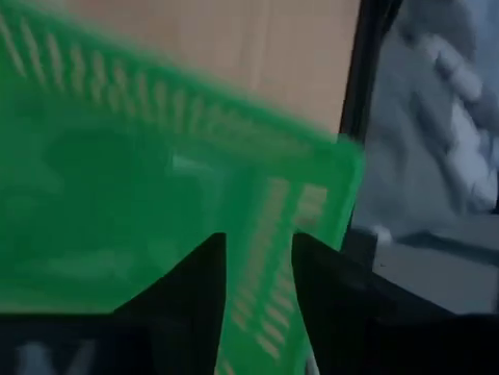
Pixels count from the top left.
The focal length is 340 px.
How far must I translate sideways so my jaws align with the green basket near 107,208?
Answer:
7.2 cm to the left.
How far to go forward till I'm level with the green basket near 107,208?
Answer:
5.5 cm.
